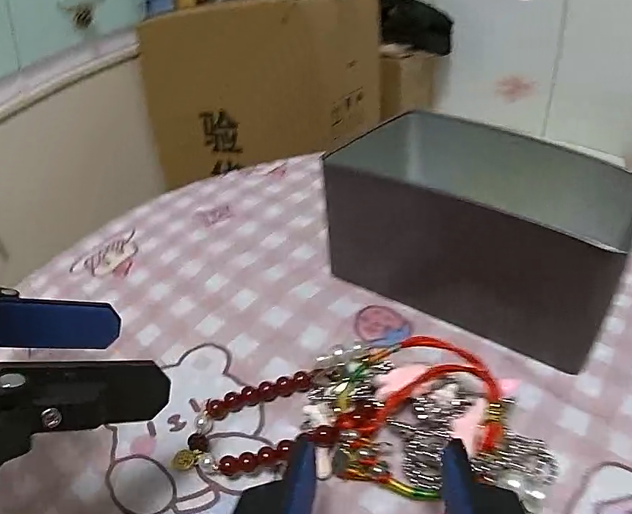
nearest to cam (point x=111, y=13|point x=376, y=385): point x=376, y=385
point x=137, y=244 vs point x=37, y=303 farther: point x=137, y=244
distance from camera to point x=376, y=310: 0.219 meters
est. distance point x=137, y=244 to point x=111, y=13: 0.932 meters
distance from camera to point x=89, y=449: 0.166 meters
